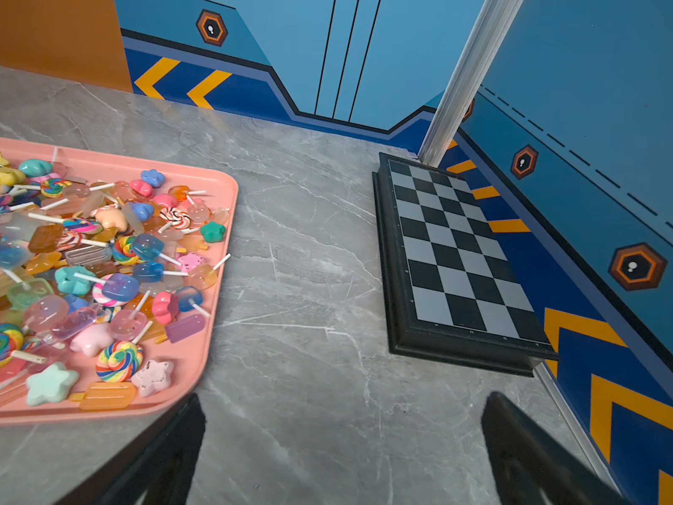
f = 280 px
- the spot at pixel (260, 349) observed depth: 24.1 centimeters
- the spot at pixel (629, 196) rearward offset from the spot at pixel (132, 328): 7.5 centimeters
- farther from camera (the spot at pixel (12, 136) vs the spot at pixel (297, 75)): the spot at pixel (297, 75)
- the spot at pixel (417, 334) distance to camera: 24.9 centimeters
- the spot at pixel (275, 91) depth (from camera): 53.1 centimeters
